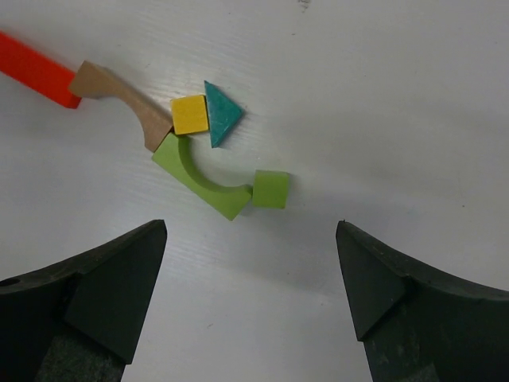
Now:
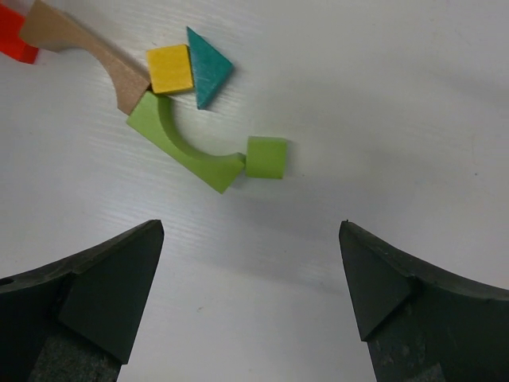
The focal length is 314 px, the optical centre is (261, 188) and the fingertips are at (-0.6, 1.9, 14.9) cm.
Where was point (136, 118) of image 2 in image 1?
[159, 154]
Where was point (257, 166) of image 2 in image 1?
[262, 197]
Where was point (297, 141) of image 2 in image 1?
[298, 173]
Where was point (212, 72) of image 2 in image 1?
[225, 117]
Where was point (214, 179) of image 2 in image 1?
[224, 207]
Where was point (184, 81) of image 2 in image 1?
[201, 124]
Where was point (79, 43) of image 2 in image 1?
[115, 93]
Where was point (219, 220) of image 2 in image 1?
[229, 243]
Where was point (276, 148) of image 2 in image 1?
[279, 180]
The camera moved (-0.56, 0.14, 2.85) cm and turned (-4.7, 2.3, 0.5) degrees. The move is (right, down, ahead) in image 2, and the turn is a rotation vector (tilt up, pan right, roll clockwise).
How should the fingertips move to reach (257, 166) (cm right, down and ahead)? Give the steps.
In image 1: (262, 197)
Lens distortion: small
Without the rotation = (262, 197) rotated by (4.7, -2.3, -0.5) degrees = (249, 171)
Parallax in x = 249 − 257 = -8 px, too small to triangulate
Depth ≈ 19.8 cm
Right of the camera = (x − centre x) × depth ÷ focal length = (257 − 261) × 19.8 ÷ 314 = -0.3 cm
Down from the camera = (y − centre y) × depth ÷ focal length = (166 − 188) × 19.8 ÷ 314 = -1.4 cm
From the fingertips = (right, down, depth) − fingertips = (-0.3, -1.4, 19.8) − (-0.6, 1.9, 14.9) = (0.3, -3.3, 4.9) cm
Between the fingers? no
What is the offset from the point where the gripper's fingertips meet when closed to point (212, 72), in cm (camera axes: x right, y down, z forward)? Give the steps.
In image 1: (225, 117)
Lens distortion: small
Without the rotation = (225, 117) rotated by (4.7, -2.3, -0.5) degrees = (210, 89)
Parallax in y = 89 − 72 = 17 px
Pixels from centre = 89 − 188 = -99 px
Depth = (focal length × move down − pixels from centre × move ahead) ÷ parallax = (314 × 0.14 − (-99) × 2.85) ÷ 17 = (43.96 − (-282.15)) ÷ 17 = 326.11 ÷ 17 = 19.2 cm
Right of the camera = (x − centre x) × depth ÷ focal length = (212 − 261) × 19.2 ÷ 314 = -3.0 cm
Down from the camera = (y − centre y) × depth ÷ focal length = (72 − 188) × 19.2 ÷ 314 = -7.1 cm
From the fingertips = (right, down, depth) − fingertips = (-3.0, -7.1, 19.2) − (-0.6, 1.9, 14.9) = (-2.4, -9.0, 4.3) cm
Between the fingers? no
